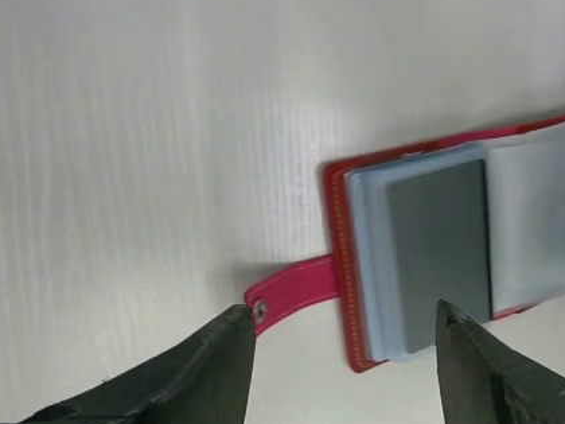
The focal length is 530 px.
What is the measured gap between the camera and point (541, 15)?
0.810 ft

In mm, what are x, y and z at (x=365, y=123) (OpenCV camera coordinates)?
(36, -38, 229)

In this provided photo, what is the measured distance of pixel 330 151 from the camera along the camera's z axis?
0.742ft

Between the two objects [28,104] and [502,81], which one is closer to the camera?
[28,104]

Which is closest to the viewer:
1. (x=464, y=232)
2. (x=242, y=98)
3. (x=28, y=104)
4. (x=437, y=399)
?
(x=28, y=104)

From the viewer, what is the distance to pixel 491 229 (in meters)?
0.249

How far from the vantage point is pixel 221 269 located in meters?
0.221

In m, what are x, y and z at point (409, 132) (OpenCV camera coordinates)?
(0.058, -0.036, 0.237)

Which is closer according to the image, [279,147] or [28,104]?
[28,104]

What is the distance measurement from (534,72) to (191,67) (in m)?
0.166

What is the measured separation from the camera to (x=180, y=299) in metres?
0.218

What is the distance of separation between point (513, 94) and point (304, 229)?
0.124 meters

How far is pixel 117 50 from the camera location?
193mm

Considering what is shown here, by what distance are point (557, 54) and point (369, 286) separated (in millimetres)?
151

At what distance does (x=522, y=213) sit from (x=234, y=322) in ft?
0.610

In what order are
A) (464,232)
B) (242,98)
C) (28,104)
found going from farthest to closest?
(464,232), (242,98), (28,104)

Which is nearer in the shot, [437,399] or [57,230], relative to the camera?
[57,230]

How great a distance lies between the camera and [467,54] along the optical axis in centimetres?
23.8

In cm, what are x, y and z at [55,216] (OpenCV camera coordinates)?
(-8.1, 0.2, 19.7)

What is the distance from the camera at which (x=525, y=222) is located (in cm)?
25.7

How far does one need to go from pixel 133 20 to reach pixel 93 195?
0.063 m

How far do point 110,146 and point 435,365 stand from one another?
0.192 meters

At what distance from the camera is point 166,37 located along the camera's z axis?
0.646ft
